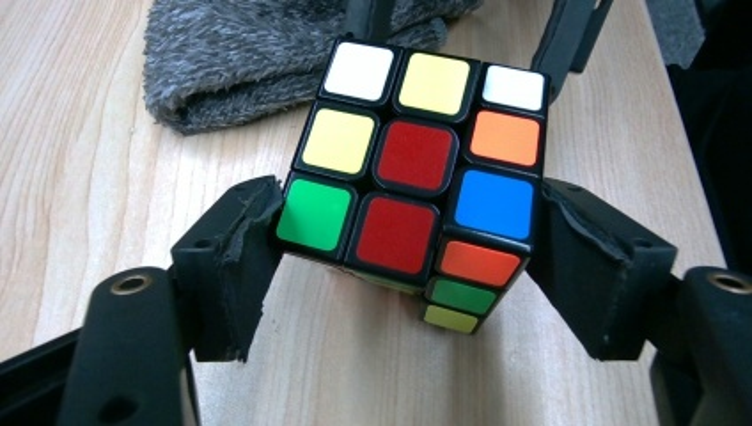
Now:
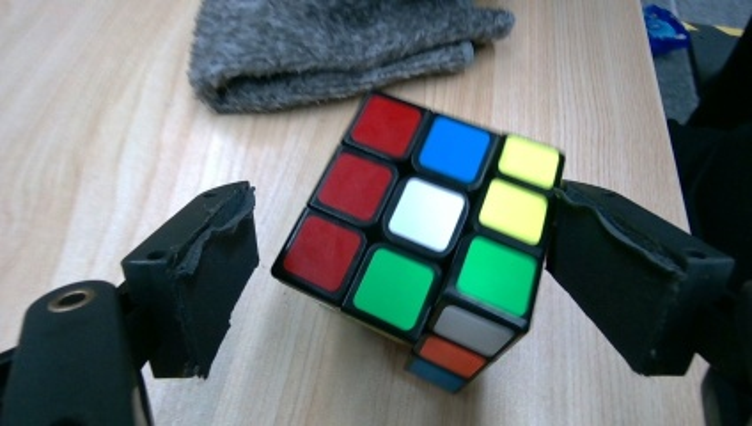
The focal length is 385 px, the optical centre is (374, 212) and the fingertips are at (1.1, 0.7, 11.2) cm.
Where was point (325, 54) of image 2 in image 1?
[283, 56]
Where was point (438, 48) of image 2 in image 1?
[407, 31]
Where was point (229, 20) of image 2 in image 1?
[175, 34]
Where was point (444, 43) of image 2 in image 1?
[412, 24]
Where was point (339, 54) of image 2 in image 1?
[298, 54]
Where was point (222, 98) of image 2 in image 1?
[185, 118]
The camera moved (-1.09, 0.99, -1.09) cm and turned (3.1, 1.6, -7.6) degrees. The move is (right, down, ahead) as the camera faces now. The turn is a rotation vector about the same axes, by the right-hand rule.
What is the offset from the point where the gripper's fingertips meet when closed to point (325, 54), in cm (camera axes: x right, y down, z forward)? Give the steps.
Same point in image 1: (283, 56)
Lens distortion: small
Corrected for the turn = (283, 56) rotated by (-3.1, -1.6, 7.6) degrees = (293, 68)
Shift in x = 293 - 325 = -32 px
Pixels from centre = 293 - 374 = -81 px
Depth = (focal length * move right - pixels from centre * move ahead) / shift = (385 * (-1.09) - (-81) * (-1.09)) / (-32) = (-419.65 - 88.29) / (-32) = -507.94 / (-32) = 15.9 cm
Right of the camera = (x - centre x) * depth / focal length = (325 - 374) * 15.9 / 385 = -2.0 cm
Down from the camera = (y - centre y) * depth / focal length = (54 - 212) * 15.9 / 385 = -6.5 cm
From the fingertips = (right, down, depth) - fingertips = (-2.0, -6.5, 15.9) - (1.1, 0.7, 11.2) = (-3.1, -7.2, 4.7) cm
Between the fingers? no
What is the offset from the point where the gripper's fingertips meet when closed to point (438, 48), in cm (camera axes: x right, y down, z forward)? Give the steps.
Same point in image 1: (407, 31)
Lens distortion: small
Corrected for the turn = (407, 31) rotated by (-3.1, -1.6, 7.6) degrees = (417, 61)
Shift in x = 417 - 438 = -21 px
Pixels from centre = 417 - 374 = 43 px
Depth = (focal length * move right - pixels from centre * move ahead) / shift = (385 * (-1.09) - 43 * (-1.09)) / (-21) = (-419.65 - (-46.87)) / (-21) = -372.78 / (-21) = 17.8 cm
Right of the camera = (x - centre x) * depth / focal length = (438 - 374) * 17.8 / 385 = 3.0 cm
Down from the camera = (y - centre y) * depth / focal length = (48 - 212) * 17.8 / 385 = -7.6 cm
From the fingertips = (right, down, depth) - fingertips = (3.0, -7.6, 17.8) - (1.1, 0.7, 11.2) = (1.9, -8.3, 6.6) cm
Between the fingers? no
